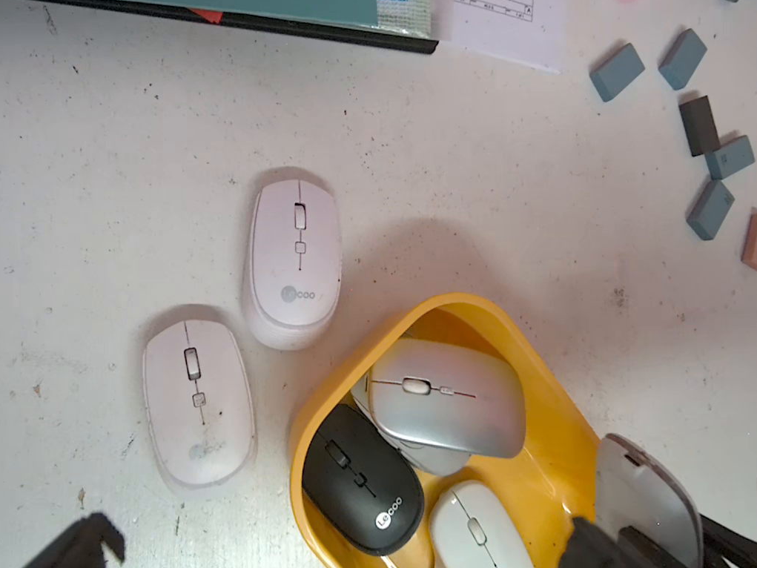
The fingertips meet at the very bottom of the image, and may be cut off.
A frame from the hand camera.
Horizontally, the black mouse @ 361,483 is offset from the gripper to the right.
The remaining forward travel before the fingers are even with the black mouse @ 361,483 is 154 millimeters.
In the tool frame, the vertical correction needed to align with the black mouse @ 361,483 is 158 millimeters down.
